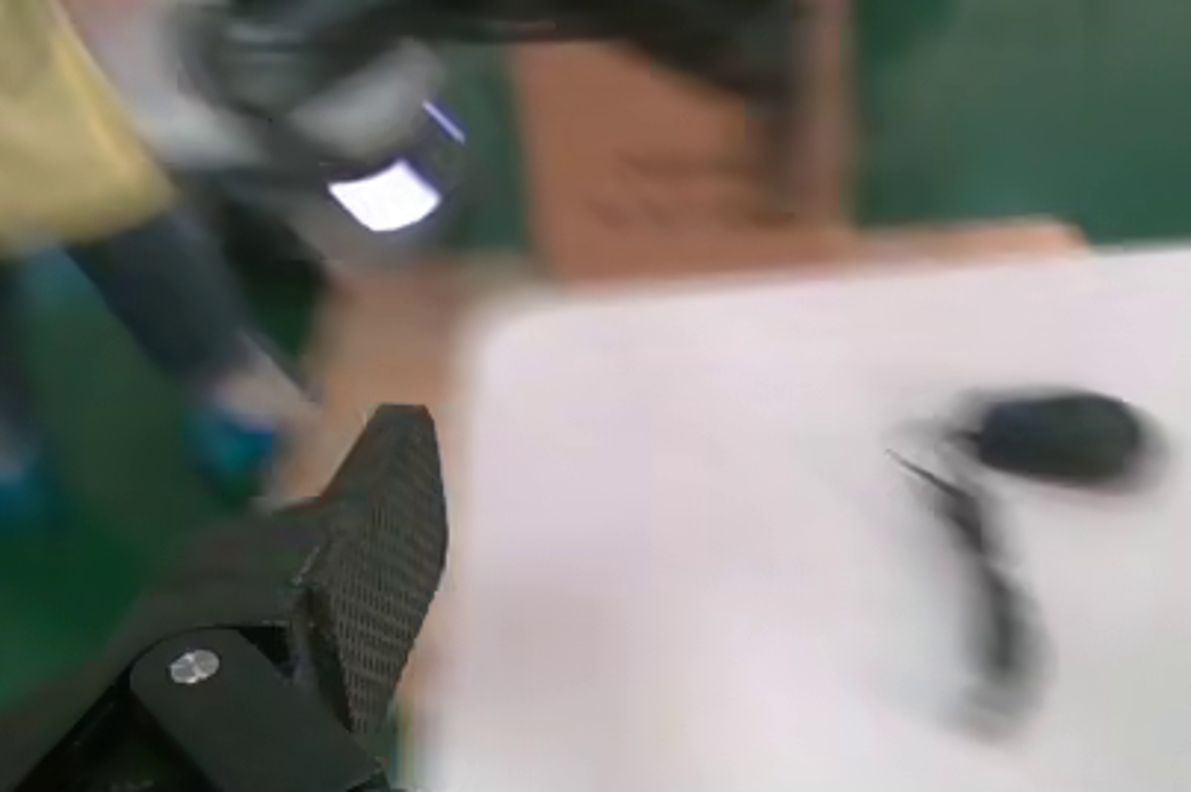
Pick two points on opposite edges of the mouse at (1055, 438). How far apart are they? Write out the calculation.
Actual size ≈ 9.0 cm
Endpoints: (959, 438), (1154, 438)
Apparent size = 1154 - 959 = 195 px
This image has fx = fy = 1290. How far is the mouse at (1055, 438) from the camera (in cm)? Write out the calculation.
Distance from the camera = focal length × actual size / apparent size = 1290 × 9.0 / 195 = 59.5 cm
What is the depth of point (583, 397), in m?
0.63
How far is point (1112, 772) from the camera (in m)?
0.49
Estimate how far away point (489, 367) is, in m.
0.64
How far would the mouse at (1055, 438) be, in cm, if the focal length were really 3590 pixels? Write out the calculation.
Distance from the camera = focal length × actual size / apparent size = 3590 × 9.0 / 195 = 165.7 cm
